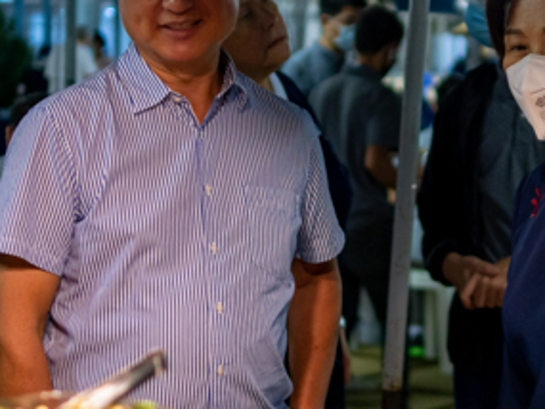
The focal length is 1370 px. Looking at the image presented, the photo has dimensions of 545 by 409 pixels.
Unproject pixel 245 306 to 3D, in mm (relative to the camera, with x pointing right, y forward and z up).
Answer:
(-41, 2150, -160)

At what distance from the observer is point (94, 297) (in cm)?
210

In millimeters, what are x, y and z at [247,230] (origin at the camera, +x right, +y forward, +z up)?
(-39, 2181, -41)

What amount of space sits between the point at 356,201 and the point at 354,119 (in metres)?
0.39

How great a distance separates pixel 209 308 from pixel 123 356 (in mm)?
148

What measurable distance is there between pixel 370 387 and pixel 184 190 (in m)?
5.09

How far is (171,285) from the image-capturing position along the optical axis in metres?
2.10

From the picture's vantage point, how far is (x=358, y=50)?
6.47 m

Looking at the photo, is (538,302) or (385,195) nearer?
(538,302)

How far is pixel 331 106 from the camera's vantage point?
660 centimetres

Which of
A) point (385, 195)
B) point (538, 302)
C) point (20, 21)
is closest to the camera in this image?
point (538, 302)

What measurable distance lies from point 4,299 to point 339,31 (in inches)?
217

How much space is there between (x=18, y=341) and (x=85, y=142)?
318 mm

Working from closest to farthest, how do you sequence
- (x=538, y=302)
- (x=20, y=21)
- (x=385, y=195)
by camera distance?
(x=538, y=302)
(x=385, y=195)
(x=20, y=21)

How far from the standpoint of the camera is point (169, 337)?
2095mm

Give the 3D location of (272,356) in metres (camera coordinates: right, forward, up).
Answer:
(0.00, 2.20, -0.24)

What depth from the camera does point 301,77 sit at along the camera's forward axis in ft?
24.7

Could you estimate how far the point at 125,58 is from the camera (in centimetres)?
224

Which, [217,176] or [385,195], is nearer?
[217,176]

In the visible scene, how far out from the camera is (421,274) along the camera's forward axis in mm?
7341

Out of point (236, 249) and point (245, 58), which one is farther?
point (245, 58)

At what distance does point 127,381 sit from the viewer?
1.60 m

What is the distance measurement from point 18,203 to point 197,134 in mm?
306
